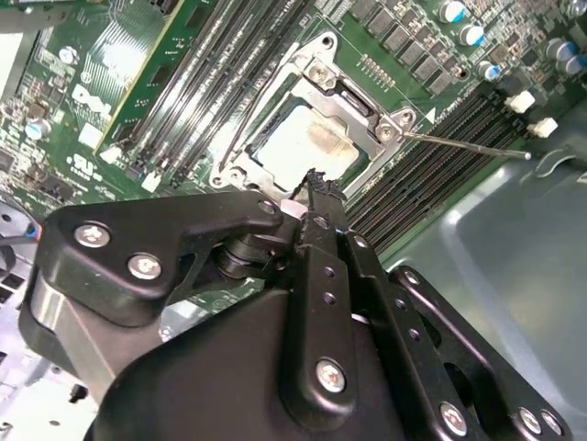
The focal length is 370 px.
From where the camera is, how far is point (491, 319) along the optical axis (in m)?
0.16

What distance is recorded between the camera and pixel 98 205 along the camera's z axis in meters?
0.08

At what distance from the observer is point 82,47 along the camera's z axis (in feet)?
0.56

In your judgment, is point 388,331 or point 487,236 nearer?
point 388,331

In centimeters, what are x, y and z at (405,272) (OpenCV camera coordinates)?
(3.7, 1.8, 11.9)

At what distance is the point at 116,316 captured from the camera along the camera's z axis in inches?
2.58

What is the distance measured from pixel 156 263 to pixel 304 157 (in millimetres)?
134

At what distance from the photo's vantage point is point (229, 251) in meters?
0.11

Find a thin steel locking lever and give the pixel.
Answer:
(468, 144)

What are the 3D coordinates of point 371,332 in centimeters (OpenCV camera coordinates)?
(1.9, 2.8, 8.9)

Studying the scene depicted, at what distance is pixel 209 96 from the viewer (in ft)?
0.59

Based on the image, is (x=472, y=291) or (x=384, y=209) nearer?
(x=472, y=291)

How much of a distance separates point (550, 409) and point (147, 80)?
0.577 feet

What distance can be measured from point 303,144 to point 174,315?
0.599 feet

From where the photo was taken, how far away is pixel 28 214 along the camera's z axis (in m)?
0.21

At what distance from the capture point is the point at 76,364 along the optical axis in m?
0.07

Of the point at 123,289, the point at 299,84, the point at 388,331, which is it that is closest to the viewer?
the point at 123,289

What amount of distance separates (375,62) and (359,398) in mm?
155
